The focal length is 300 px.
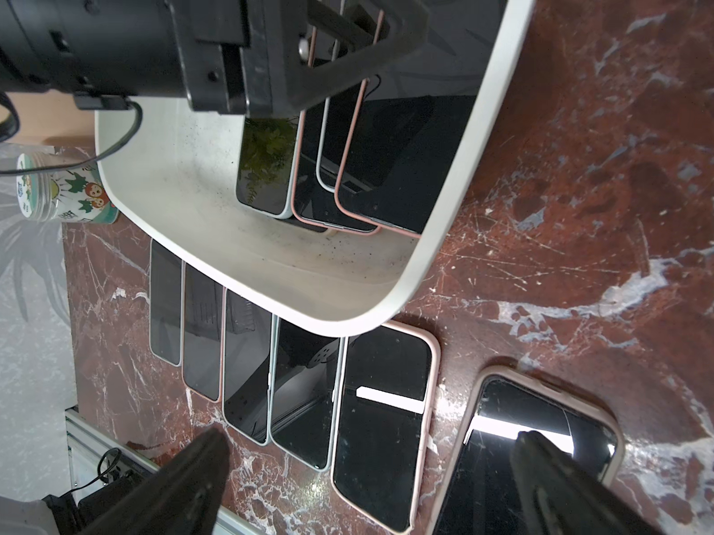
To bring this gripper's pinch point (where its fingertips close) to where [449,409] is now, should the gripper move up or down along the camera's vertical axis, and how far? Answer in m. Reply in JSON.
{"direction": "down", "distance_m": 0.044}

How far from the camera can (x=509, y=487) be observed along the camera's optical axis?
18.9 centimetres

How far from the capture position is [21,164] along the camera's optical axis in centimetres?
40.6

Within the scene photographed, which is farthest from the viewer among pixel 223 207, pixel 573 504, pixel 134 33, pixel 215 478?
pixel 223 207

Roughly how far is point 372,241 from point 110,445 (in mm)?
608

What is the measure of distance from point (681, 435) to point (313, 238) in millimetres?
258

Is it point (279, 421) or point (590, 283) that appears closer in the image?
point (590, 283)

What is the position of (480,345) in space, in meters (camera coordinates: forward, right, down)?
(0.200, 0.084, 0.049)

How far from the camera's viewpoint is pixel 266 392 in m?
0.301

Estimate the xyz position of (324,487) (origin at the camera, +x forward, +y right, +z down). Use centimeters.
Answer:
(28.2, -2.9, 19.2)

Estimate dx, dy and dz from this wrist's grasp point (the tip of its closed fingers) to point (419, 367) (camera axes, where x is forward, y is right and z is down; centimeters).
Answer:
(11.9, 4.1, 1.6)

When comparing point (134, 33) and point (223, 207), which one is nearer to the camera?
point (134, 33)

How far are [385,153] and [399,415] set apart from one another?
0.174m

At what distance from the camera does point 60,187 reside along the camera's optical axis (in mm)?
401

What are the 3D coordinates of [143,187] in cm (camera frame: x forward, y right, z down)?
(31.9, -21.7, -7.6)

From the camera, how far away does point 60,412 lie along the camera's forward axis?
64.0 centimetres

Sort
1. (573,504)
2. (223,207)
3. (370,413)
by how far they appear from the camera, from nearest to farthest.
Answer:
(573,504), (370,413), (223,207)

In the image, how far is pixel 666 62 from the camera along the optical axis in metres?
0.144

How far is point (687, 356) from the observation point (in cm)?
14.6

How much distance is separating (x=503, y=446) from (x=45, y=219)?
57.0cm

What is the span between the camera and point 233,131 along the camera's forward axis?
311mm

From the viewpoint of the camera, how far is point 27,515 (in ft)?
1.252

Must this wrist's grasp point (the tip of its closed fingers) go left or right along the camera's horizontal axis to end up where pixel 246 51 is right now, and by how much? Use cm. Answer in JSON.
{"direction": "left", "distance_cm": 4.2}

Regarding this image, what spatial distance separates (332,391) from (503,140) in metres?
0.217

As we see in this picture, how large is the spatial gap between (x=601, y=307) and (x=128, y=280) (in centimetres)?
56.0

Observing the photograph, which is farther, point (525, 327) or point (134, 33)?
point (525, 327)

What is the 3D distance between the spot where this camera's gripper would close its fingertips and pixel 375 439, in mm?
160
